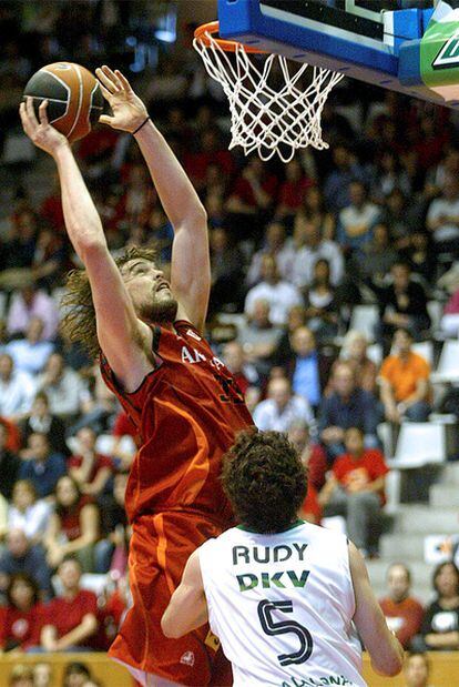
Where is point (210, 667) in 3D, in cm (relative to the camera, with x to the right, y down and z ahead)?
(-6, 107, 427)

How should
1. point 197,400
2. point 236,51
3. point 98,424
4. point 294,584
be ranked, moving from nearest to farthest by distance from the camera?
point 294,584 < point 197,400 < point 236,51 < point 98,424

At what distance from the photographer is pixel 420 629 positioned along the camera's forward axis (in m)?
8.69

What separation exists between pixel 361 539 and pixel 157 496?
5743 mm

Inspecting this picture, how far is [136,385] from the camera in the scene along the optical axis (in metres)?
4.32

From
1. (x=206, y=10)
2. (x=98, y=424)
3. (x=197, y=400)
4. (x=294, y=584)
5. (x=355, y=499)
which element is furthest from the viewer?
(x=206, y=10)

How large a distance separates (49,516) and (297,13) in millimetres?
6861

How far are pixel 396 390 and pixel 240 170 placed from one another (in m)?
4.05

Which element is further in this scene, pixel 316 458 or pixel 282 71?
pixel 316 458

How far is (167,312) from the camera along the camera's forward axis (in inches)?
178

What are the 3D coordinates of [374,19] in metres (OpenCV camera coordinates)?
(0.55, -1.23, 4.92)

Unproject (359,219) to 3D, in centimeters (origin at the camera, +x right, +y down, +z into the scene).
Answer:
(125, -119, 1241)

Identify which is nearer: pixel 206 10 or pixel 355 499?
pixel 355 499

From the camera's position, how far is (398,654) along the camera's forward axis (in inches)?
141

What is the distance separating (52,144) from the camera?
4.28 meters

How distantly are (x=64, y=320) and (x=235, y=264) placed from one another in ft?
26.6

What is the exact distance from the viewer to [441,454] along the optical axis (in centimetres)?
1051

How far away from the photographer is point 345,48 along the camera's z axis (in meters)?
4.67

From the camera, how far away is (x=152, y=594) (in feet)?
13.9

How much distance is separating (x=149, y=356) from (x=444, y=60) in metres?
1.59

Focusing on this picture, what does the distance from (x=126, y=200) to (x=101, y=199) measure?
0.38 metres

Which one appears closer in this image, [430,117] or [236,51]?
[236,51]

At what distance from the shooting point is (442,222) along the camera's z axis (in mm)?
11883
